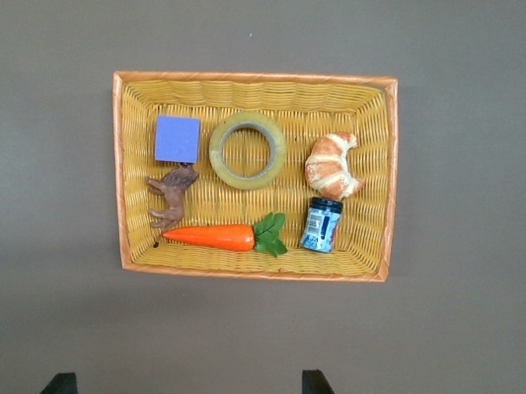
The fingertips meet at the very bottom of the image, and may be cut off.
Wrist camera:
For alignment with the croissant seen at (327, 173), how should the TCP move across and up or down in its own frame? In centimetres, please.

17.4 centimeters to the right and 10.8 centimeters up

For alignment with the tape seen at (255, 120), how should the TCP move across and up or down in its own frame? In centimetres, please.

7.0 centimeters to the right and 18.2 centimeters up

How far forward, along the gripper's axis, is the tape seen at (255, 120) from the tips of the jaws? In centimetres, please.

~40.5 centimeters

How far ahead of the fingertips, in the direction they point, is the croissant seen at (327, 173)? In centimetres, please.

~39.8 centimeters

